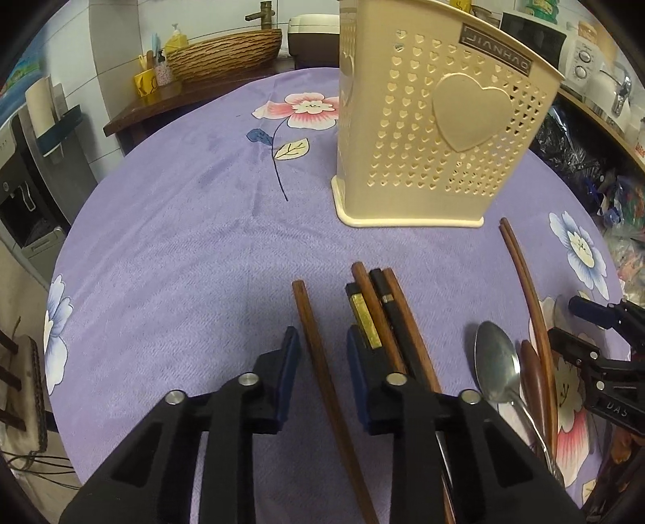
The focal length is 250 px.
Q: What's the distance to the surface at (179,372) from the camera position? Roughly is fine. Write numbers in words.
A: eleven centimetres
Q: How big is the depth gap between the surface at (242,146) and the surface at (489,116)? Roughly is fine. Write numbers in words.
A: fourteen centimetres
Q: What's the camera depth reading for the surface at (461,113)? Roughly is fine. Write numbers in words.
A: ten centimetres
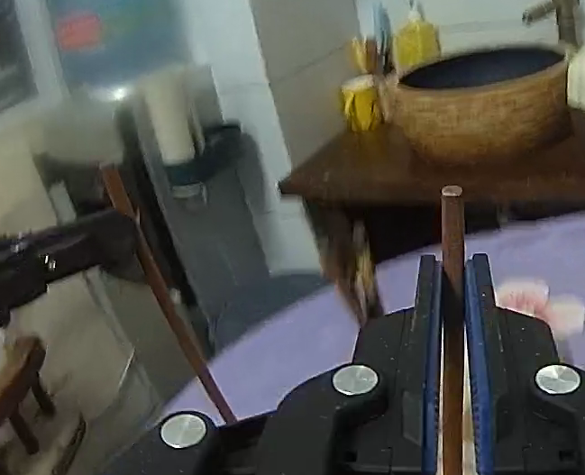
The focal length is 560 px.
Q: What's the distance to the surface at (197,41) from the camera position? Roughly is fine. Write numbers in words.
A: one hundred sixteen centimetres
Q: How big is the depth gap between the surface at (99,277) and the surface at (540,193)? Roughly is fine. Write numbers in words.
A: fifty-three centimetres
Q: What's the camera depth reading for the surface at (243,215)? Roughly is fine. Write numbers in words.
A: one hundred thirty-two centimetres
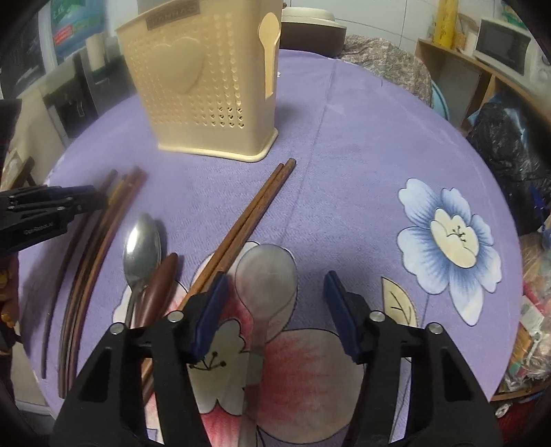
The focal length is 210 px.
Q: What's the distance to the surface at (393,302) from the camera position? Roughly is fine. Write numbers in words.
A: twelve centimetres
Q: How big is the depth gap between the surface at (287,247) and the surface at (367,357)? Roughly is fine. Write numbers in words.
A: eight centimetres
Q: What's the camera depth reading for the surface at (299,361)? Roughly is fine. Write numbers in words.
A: ten centimetres
